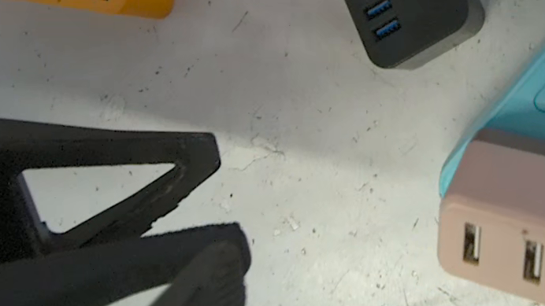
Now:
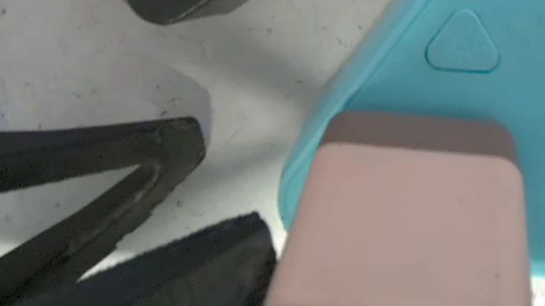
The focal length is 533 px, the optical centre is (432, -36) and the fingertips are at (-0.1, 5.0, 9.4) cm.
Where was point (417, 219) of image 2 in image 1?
[519, 181]
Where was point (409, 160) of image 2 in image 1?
[519, 156]
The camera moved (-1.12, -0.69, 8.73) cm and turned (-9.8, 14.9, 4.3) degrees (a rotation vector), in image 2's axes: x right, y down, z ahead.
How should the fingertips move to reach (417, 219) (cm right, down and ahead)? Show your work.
Same point in image 1: (519, 181)
Lens distortion: small
With the camera's turn undone = (519, 181) rotated by (9.8, -14.9, -4.3) degrees = (390, 77)
Disparity in y = 77 - 219 = -142 px
Pixels from centre = 77 - (-36) = 113 px
Depth = (focal length × move down - pixels from centre × move ahead) / disparity = (533 × (-0.69) - 113 × 8.73) / (-142) = (-367.77 - 986.49) / (-142) = -1354.26 / (-142) = 9.5 cm
Right of the camera ≈ -0.3 cm
Down from the camera ≈ 4.3 cm
From the fingertips = (right, down, depth) - fingertips = (-0.3, 4.3, 9.5) - (-0.1, 5.0, 9.4) = (-0.2, -0.7, 0.1) cm
If I closed now, would that point be between the fingertips? yes
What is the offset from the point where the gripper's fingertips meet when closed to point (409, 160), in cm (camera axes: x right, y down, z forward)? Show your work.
Same point in image 1: (519, 156)
Lens distortion: small, but non-square pixels can throw off triangulation
Depth ≈ 10.1 cm
Right of the camera ≈ -0.4 cm
Down from the camera ≈ 3.5 cm
From the fingertips = (right, down, depth) - fingertips = (-0.4, 3.5, 10.1) - (-0.1, 5.0, 9.4) = (-0.3, -1.5, 0.7) cm
If I closed now, would that point be between the fingertips? maybe
